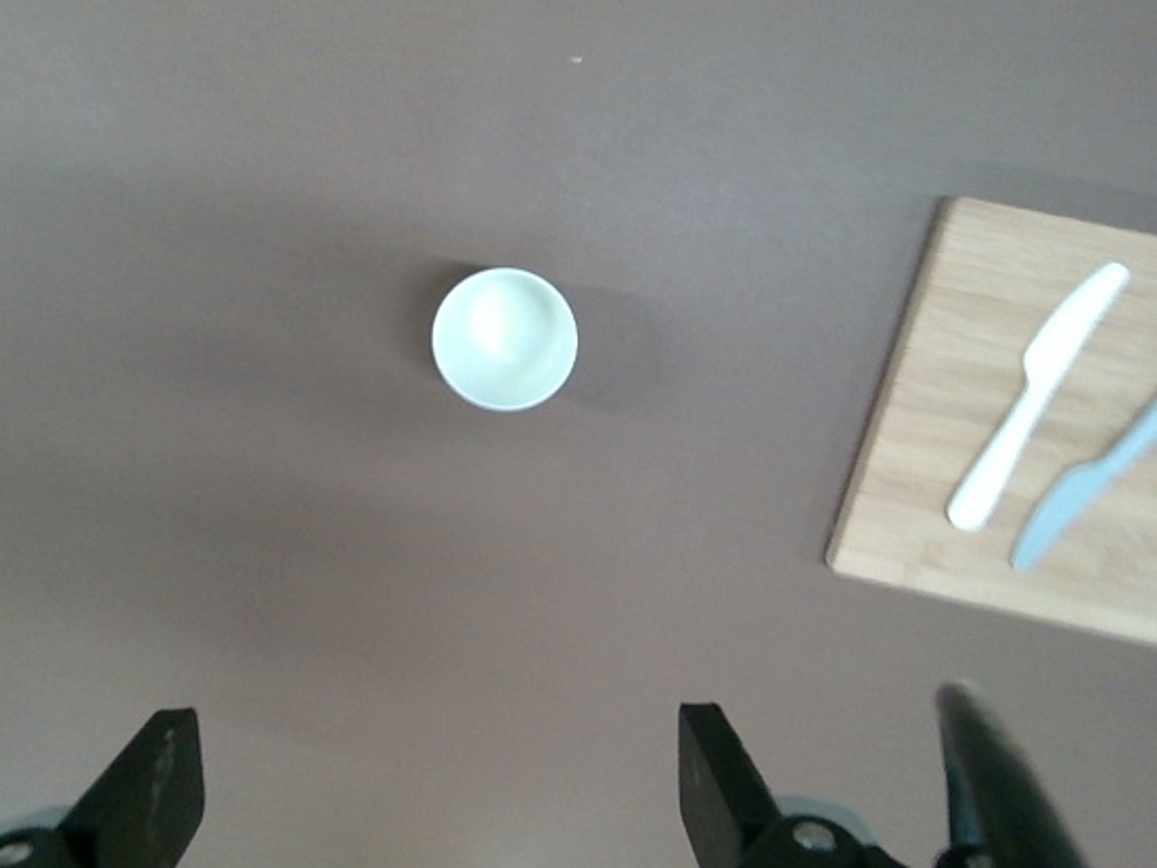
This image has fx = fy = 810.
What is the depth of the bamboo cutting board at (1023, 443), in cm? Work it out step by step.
Physical span ≈ 24.1 cm
Opposite edges: (990, 606), (1070, 219)
Span in pixels = sqrt((1070 - 990)^2 + (606 - 219)^2) = 395 px
Depth = focal length * physical span / span in pixels = 810 * 24.1 / 395 = 49.4 cm
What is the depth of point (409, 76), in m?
0.477
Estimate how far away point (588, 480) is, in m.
0.526
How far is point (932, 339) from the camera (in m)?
0.478
